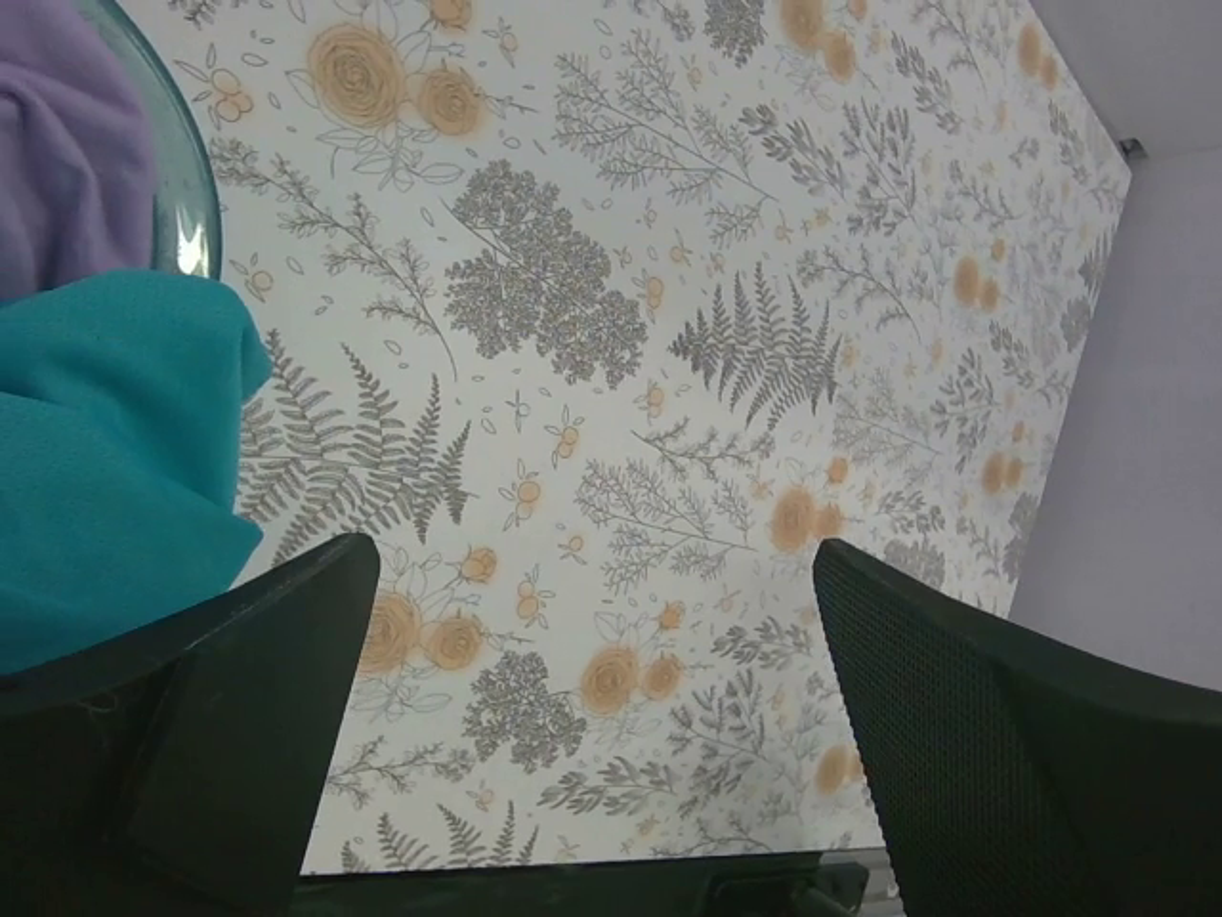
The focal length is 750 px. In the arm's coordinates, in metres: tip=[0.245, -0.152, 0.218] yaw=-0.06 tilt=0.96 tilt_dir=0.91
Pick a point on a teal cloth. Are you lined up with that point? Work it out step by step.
Teal cloth: pixel (128, 367)
Spot straight below the gripper: (282, 457)
Error right in the image ≈ -0.067 m
Error up in the image ≈ 0.037 m
Image right, in the arm's axes = (cos(yaw), sin(yaw)) = (cos(-0.06), sin(-0.06)) = (0.998, -0.060)
Image up, in the arm's axes = (-sin(yaw), cos(yaw)) = (0.060, 0.998)
Move = error right * image right + error up * image up = -0.067 * (0.998, -0.060) + 0.037 * (0.060, 0.998) = (-0.065, 0.041) m
New position = tip + move = (0.245, -0.152) + (-0.065, 0.041) = (0.180, -0.111) m
Distance to move = sqrt((-0.065)^2 + 0.041^2) = 0.077 m
Lined up (within 0.02 m)? 0.077 >= 0.02, so no
